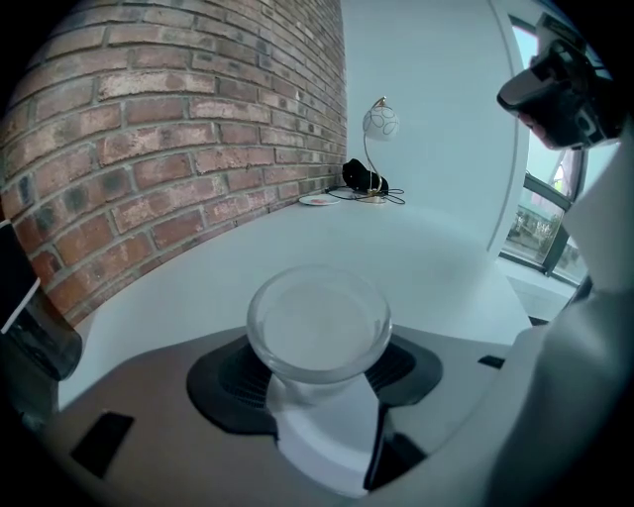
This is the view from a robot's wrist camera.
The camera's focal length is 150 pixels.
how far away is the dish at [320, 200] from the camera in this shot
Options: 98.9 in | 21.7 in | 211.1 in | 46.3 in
21.7 in

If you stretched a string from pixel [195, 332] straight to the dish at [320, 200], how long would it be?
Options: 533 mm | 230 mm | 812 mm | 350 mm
533 mm

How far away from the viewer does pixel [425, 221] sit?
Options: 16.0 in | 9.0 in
16.0 in

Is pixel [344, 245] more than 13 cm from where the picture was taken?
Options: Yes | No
Yes

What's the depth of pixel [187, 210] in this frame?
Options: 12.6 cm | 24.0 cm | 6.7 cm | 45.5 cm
24.0 cm

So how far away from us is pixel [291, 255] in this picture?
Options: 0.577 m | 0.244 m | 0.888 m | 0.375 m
0.244 m

